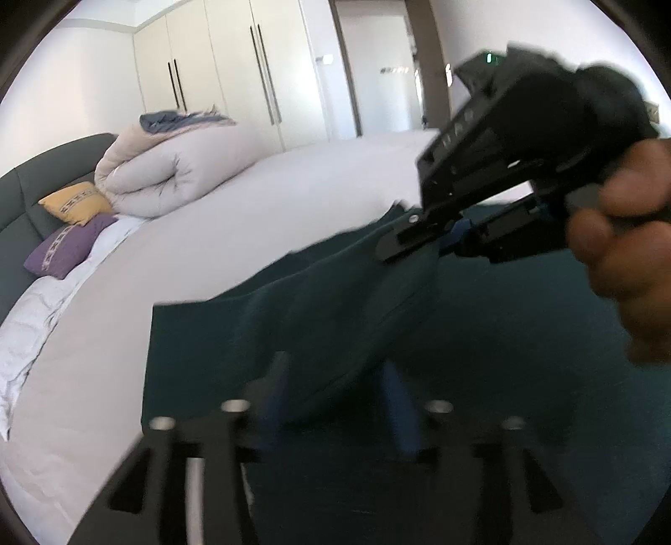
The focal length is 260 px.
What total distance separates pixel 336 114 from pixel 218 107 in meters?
1.093

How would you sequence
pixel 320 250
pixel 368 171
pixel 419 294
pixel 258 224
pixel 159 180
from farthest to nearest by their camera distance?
pixel 159 180
pixel 368 171
pixel 258 224
pixel 320 250
pixel 419 294

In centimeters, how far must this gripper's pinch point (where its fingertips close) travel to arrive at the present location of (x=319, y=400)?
2.9

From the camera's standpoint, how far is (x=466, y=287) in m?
0.230

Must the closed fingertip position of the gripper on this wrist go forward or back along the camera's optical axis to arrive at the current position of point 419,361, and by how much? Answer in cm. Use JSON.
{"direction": "forward", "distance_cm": 5.2}

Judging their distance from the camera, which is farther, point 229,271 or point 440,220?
point 229,271

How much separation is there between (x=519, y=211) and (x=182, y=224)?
0.731m

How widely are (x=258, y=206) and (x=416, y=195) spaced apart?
0.345 m

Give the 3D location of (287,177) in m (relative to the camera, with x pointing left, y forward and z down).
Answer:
(0.145, 0.731, -0.349)

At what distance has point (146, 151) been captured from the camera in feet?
2.356

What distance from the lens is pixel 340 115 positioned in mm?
2055

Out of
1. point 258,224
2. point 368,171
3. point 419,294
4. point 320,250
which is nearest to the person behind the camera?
point 419,294

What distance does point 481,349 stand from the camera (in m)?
0.176

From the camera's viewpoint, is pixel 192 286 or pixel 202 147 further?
pixel 202 147

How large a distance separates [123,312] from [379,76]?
11.929ft

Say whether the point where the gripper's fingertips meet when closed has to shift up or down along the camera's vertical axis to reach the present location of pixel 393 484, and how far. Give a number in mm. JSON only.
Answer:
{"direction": "down", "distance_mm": 77}

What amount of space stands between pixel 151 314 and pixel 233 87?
2.146 m

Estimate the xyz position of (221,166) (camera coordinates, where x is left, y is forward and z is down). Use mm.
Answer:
(463, 895, -513)

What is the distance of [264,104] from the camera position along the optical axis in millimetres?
1620

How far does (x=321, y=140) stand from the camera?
6.097 feet

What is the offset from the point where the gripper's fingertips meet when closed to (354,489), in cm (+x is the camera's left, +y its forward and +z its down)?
(-1.2, -1.2, 8.1)

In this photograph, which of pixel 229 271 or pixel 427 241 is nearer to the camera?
pixel 427 241

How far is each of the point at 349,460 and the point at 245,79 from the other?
2358 mm

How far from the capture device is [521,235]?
9.8 centimetres

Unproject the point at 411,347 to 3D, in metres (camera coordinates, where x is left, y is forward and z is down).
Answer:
(-0.060, 0.193, 0.044)

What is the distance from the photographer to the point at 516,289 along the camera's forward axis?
0.703ft

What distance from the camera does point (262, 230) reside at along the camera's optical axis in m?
0.428
